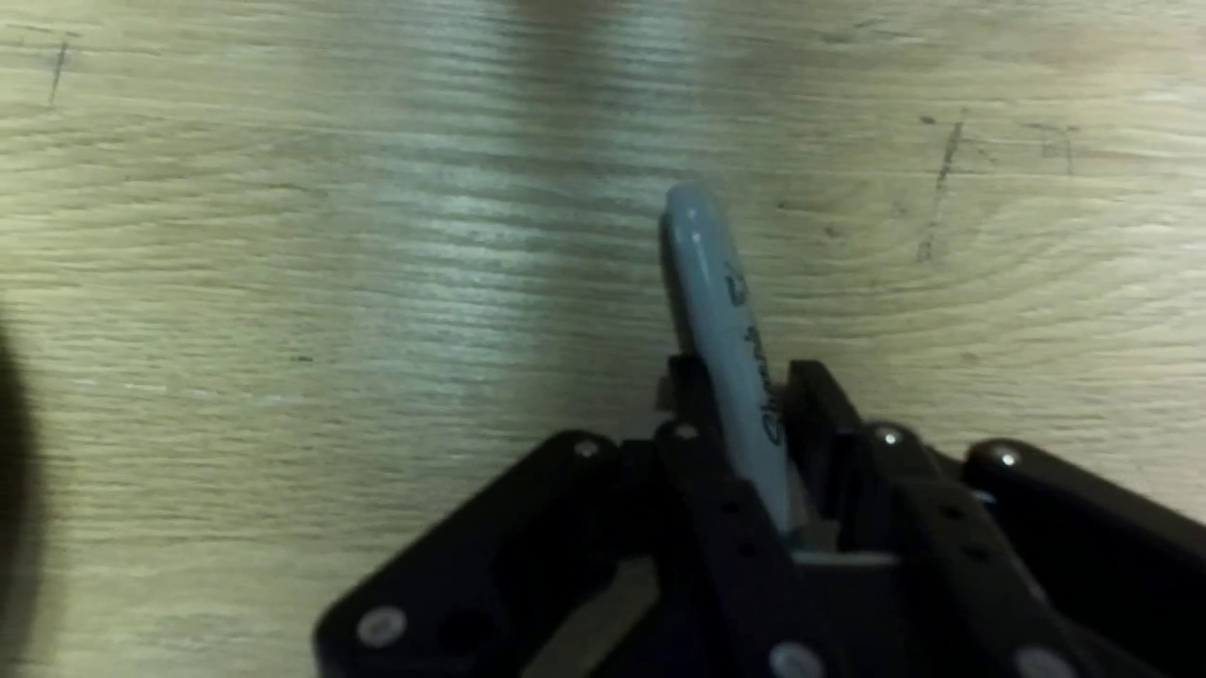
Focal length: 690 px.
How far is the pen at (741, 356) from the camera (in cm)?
16.9
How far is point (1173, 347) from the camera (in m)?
0.19
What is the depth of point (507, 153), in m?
0.18
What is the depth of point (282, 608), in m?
0.16
